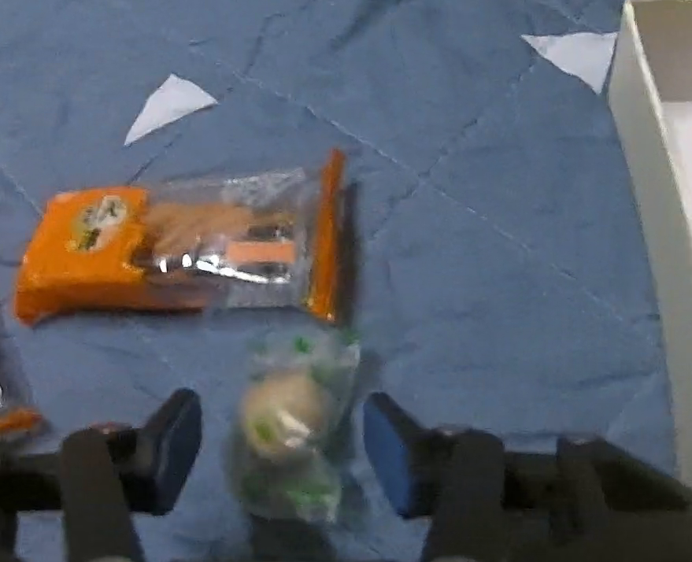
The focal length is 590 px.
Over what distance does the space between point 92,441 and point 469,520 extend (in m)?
0.062

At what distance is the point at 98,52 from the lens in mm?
275

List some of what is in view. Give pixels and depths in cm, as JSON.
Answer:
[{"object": "white box", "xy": [645, 146], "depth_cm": 16.1}]

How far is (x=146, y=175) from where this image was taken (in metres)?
0.236

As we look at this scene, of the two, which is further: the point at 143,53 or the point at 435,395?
the point at 143,53

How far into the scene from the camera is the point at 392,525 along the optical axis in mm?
164

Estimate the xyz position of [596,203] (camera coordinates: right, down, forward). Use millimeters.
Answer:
(88, -26, 190)

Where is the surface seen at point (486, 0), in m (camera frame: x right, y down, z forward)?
(0.064, -0.122, 0.232)

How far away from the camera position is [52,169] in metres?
0.249

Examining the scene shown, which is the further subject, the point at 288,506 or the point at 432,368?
the point at 432,368

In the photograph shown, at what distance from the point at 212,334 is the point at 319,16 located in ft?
0.496

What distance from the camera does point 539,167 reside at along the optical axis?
200 mm

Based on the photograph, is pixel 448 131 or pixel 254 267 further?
pixel 448 131

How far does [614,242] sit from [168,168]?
0.578ft

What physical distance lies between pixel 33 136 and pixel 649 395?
291 mm

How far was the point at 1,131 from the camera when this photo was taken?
0.267 meters

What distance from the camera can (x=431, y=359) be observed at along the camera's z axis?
7.21 inches

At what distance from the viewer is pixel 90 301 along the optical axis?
0.201m
